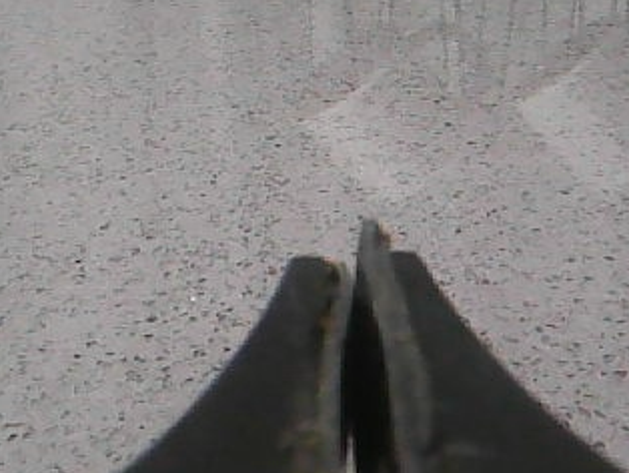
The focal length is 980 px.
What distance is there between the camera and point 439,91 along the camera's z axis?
0.40 m

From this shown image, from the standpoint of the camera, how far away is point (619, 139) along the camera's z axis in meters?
0.35

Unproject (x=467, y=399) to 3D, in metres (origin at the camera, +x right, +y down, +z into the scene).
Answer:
(0.013, 0.013, 0.084)

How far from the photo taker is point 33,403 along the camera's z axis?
0.811ft

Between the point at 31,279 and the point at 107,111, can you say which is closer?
the point at 31,279

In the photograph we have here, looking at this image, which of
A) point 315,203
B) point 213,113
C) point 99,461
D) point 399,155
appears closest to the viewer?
point 99,461

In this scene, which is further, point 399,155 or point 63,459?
point 399,155

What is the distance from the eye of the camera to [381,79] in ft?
1.36

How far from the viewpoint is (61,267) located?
29.8cm

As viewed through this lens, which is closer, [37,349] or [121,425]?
[121,425]

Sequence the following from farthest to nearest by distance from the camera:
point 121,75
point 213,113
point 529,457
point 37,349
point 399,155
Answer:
point 121,75, point 213,113, point 399,155, point 37,349, point 529,457

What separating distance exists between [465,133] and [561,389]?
14.3 cm

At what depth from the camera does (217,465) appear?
75 millimetres

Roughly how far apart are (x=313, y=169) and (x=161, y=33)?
0.559 ft

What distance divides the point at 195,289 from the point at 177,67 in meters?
0.18

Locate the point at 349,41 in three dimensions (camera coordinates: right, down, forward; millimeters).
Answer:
(16, -92, 457)

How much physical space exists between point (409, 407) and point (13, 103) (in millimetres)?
355

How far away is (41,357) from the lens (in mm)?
262

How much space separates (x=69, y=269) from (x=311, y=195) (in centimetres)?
8.1

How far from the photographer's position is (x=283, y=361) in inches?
3.67

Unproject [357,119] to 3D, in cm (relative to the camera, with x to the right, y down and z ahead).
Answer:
(1.7, -4.5, 37.8)

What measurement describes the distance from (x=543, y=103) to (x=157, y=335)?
0.19m

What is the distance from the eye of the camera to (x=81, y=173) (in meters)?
0.35
